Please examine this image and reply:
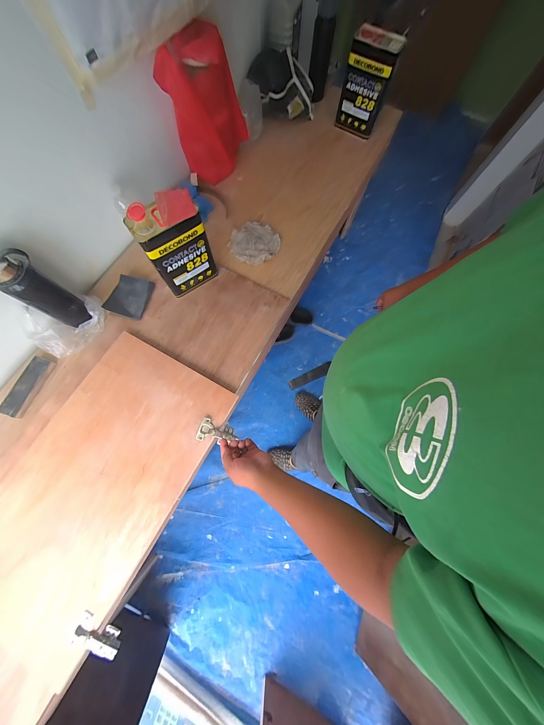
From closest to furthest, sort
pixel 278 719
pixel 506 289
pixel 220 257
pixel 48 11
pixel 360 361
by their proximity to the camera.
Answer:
pixel 506 289 → pixel 360 361 → pixel 48 11 → pixel 220 257 → pixel 278 719

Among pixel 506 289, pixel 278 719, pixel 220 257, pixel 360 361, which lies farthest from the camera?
pixel 278 719

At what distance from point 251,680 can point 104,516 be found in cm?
109.5

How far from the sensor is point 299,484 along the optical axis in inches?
16.59

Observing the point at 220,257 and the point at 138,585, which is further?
the point at 138,585

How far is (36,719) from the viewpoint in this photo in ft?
1.562

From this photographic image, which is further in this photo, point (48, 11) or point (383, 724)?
point (383, 724)

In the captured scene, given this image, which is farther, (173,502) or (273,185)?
(273,185)

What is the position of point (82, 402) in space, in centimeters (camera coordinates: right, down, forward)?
(-52.7, 11.1, 64.5)

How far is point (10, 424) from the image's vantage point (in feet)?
2.121

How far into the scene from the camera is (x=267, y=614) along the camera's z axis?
3.391 feet

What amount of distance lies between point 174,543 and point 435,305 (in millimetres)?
1398

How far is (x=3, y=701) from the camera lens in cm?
48.4

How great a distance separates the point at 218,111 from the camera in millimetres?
724

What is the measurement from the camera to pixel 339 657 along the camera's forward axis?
103.3 cm

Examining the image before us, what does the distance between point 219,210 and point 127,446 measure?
85.5 centimetres

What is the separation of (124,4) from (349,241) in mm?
1359

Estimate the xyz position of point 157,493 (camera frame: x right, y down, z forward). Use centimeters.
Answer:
(-29.0, 33.2, 58.8)

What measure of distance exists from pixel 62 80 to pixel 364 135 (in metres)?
1.007

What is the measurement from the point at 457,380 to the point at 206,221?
3.045 feet

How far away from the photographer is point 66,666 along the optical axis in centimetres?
49.7

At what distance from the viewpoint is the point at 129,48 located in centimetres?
54.4

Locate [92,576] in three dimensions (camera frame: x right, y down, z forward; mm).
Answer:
(-416, 495, 537)
